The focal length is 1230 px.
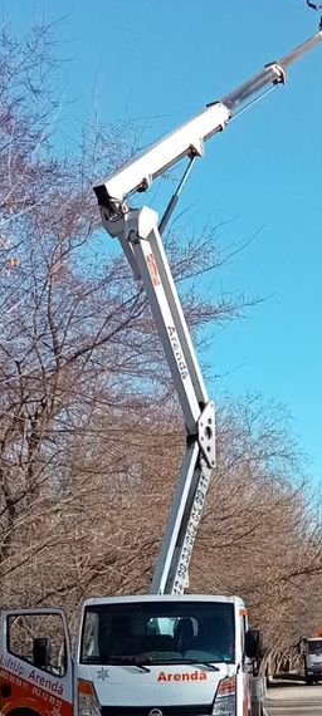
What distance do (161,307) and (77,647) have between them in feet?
15.2

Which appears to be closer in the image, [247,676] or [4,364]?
[247,676]

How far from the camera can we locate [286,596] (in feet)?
134

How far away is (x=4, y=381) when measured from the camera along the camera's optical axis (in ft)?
51.3

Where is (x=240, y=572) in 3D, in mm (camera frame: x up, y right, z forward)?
(-5293, 1969, 30101)

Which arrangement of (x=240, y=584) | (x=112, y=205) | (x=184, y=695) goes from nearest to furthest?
1. (x=184, y=695)
2. (x=112, y=205)
3. (x=240, y=584)

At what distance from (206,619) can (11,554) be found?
6161mm

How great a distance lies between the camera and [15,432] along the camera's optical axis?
17164mm

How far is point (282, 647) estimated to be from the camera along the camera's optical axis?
57.3m

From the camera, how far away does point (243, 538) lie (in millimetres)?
27011

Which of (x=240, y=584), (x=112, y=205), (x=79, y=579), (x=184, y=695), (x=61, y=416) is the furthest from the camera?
(x=240, y=584)

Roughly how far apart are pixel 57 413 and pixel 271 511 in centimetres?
1330

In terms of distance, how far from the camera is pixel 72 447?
18304mm

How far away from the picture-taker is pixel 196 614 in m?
12.9

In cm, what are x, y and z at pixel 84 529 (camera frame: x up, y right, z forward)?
(-271, -122, 1943)

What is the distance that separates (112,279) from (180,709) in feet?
24.0

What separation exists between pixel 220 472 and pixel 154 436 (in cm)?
790

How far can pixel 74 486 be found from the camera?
18.9 meters

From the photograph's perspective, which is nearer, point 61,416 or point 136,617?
point 136,617

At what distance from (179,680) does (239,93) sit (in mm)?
8874

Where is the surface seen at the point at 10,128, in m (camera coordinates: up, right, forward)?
(2.37, -1.56, 13.45)

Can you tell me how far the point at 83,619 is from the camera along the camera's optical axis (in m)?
13.0

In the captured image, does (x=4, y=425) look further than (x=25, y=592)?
No
